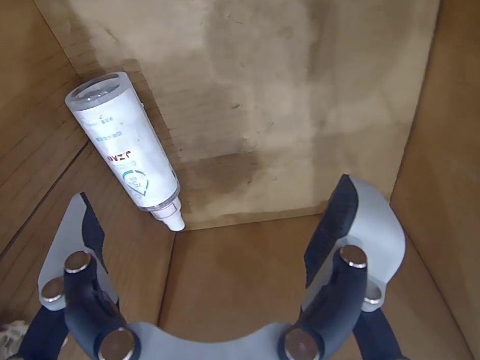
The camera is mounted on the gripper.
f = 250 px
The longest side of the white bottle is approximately 0.14 m.
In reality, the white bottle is 0.04 m wide.
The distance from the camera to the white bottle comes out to 0.16 m.
